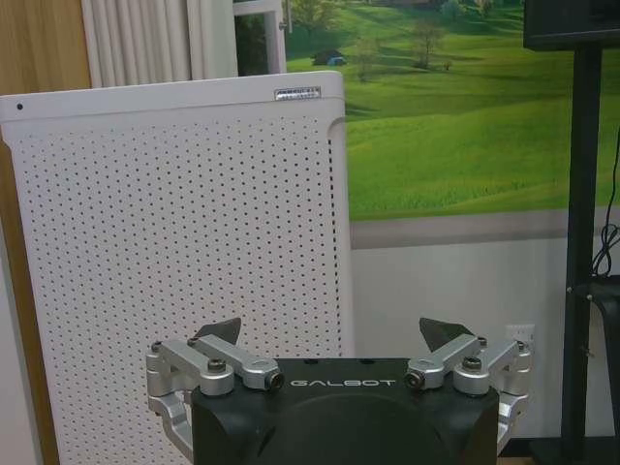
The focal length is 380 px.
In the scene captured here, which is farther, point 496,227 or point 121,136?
point 496,227

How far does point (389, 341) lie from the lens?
117.2cm

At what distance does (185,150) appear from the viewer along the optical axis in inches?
23.44

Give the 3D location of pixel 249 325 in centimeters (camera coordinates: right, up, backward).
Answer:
(-10.3, -14.7, -62.7)

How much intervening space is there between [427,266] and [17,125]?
39.64 inches

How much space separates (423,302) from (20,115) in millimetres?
1047

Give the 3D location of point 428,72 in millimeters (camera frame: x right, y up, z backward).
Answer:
(324, 458, -1052)

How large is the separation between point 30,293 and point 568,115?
135.8cm

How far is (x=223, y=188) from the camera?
1.968 feet

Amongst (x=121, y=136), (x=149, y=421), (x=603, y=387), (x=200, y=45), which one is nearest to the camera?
(x=121, y=136)

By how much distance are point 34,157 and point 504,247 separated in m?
1.140

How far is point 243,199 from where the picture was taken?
60.0 centimetres

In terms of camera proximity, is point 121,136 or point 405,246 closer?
point 121,136

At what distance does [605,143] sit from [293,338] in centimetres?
103.9

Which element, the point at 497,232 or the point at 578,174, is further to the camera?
the point at 497,232

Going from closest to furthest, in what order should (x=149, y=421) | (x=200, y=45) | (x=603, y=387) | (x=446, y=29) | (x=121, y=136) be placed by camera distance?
(x=121, y=136)
(x=149, y=421)
(x=200, y=45)
(x=446, y=29)
(x=603, y=387)

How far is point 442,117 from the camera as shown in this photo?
3.500 feet

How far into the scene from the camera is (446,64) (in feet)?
3.432

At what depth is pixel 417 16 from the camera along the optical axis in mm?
1033

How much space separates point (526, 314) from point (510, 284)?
108mm

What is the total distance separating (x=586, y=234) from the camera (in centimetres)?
95.2

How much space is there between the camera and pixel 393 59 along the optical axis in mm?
1052

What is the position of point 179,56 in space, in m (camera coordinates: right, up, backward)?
(-0.326, 0.445, -0.932)
